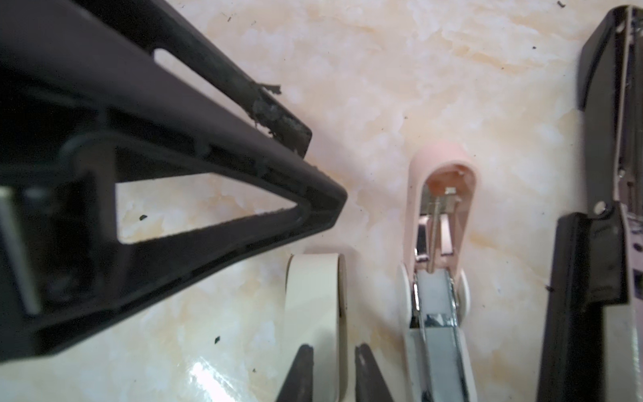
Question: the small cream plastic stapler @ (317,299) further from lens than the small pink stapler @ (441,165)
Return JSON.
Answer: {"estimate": true}

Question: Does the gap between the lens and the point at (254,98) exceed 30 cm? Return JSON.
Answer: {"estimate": false}

